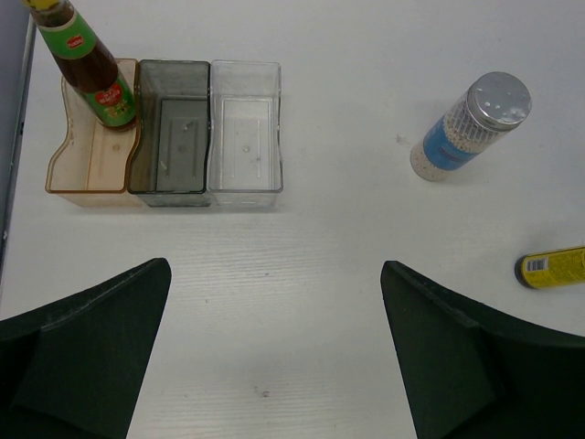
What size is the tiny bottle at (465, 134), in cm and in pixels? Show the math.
Physical size ≈ 15.0 cm
Opposite edges: (423, 177), (519, 81)
Size in the image = sqrt((519 - 423)^2 + (177 - 81)^2) = 136 px
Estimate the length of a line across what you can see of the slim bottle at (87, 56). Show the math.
Physical size ≈ 4.9 cm
Opposite edges: (62, 74), (104, 46)
Size in the image = sqrt((104 - 62)^2 + (74 - 46)^2) = 50 px
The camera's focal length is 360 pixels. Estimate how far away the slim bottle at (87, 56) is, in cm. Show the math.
Distance from the camera = focal length * physical size / size in the image = 360 * 4.9 / 50 = 35.3 cm
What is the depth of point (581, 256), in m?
0.352
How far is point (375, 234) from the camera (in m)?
0.439
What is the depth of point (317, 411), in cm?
38.5
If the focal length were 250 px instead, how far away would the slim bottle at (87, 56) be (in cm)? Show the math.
Distance from the camera = focal length * physical size / size in the image = 250 * 4.9 / 50 = 24.5 cm
